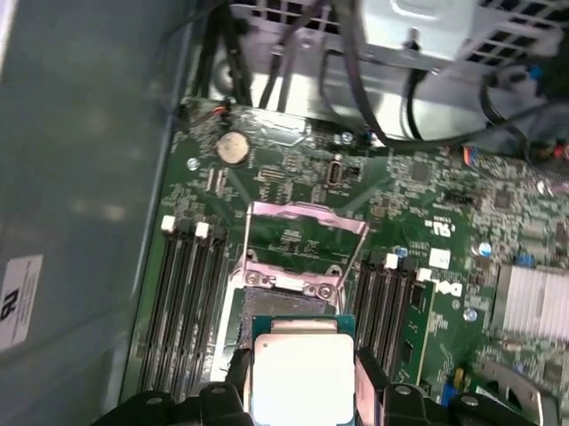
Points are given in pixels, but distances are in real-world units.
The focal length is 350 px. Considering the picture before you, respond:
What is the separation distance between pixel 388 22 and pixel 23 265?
169mm

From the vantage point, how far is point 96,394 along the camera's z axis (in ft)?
0.65

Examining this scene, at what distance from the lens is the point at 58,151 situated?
0.12 metres

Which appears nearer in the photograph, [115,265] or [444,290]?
[115,265]

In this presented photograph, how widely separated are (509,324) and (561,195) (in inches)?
3.75

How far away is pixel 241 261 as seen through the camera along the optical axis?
8.85 inches

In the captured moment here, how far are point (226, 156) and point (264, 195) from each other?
0.04 m

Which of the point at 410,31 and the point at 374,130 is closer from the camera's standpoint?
the point at 410,31

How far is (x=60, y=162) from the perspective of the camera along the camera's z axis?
12.4 centimetres

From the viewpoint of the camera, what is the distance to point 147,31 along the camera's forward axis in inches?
6.74

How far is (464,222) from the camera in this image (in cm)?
23.3

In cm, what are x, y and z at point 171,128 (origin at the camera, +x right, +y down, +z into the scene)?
(-7.2, -5.7, 22.5)

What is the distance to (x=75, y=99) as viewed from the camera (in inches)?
4.94

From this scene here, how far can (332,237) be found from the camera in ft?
0.75

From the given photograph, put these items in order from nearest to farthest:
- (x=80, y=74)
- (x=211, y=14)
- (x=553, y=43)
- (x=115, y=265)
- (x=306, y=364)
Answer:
(x=80, y=74) < (x=306, y=364) < (x=115, y=265) < (x=553, y=43) < (x=211, y=14)

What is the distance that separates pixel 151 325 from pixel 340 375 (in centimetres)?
12.8

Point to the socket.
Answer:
(270,310)

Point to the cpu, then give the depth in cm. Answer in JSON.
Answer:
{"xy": [301, 377], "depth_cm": 14.6}

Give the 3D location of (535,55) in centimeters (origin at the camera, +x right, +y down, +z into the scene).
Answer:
(16.0, -10.4, 22.2)
